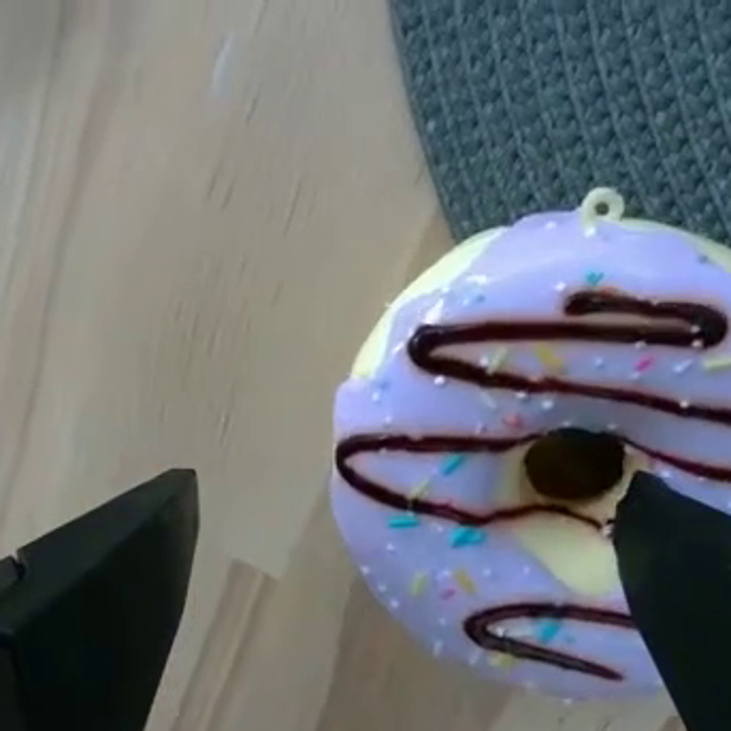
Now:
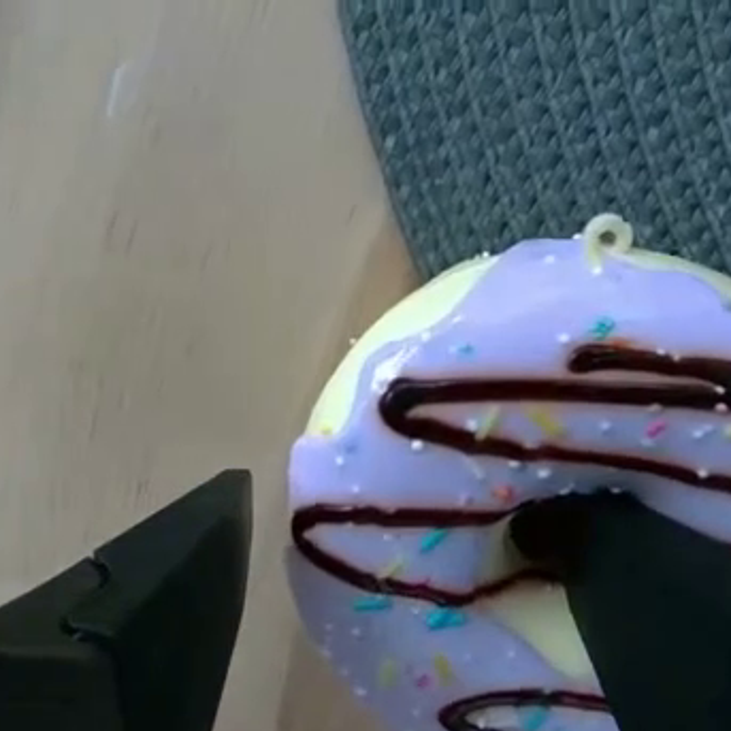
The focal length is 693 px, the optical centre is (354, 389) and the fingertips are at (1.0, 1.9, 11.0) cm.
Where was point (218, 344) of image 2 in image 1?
[289, 298]
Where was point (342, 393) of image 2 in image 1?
[378, 340]
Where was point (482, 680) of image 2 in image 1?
[500, 593]
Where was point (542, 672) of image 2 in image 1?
[553, 587]
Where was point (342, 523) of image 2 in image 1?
[377, 450]
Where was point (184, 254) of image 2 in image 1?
[263, 218]
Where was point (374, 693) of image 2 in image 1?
[406, 605]
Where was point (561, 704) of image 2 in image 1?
[570, 617]
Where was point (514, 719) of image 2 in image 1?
[529, 629]
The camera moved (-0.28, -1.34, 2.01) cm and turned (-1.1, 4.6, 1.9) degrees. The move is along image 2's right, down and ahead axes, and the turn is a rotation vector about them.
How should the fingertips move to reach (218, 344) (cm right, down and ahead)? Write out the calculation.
Same point in image 1: (289, 298)
Lens distortion: small
Without the rotation = (289, 298) rotated by (1.1, -4.6, -1.9) degrees = (229, 287)
Disparity in y = 287 - 344 = -57 px
Pixels from centre = 287 - 389 = -102 px
Depth = (focal length * move down - pixels from centre * move ahead) / disparity = (693 * (-1.34) - (-102) * 2.01) / (-57) = (-928.62 - (-205.02)) / (-57) = -723.6 / (-57) = 12.7 cm
Right of the camera = (x - centre x) * depth / focal length = (218 - 354) * 12.7 / 693 = -2.5 cm
Down from the camera = (y - centre y) * depth / focal length = (344 - 389) * 12.7 / 693 = -0.8 cm
Offset = (right, down, depth) - fingertips = (-2.5, -0.8, 12.7) - (1.0, 1.9, 11.0) = (-3.5, -2.7, 1.7) cm
Would the fingertips close on that exact spot? no
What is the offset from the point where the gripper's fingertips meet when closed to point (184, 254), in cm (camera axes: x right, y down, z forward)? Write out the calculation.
Same point in image 1: (263, 218)
Lens distortion: small
Without the rotation = (263, 218) rotated by (1.1, -4.6, -1.9) degrees = (199, 205)
Disparity in y = 205 - 254 = -49 px
Pixels from centre = 205 - 389 = -184 px
Depth = (focal length * move down - pixels from centre * move ahead) / disparity = (693 * (-1.34) - (-184) * 2.01) / (-49) = (-928.62 - (-369.84)) / (-49) = -558.78 / (-49) = 11.4 cm
Right of the camera = (x - centre x) * depth / focal length = (184 - 354) * 11.4 / 693 = -2.8 cm
Down from the camera = (y - centre y) * depth / focal length = (254 - 389) * 11.4 / 693 = -2.2 cm
Offset = (right, down, depth) - fingertips = (-2.8, -2.2, 11.4) - (1.0, 1.9, 11.0) = (-3.8, -4.1, 0.4) cm
Would the fingertips close on that exact spot? no
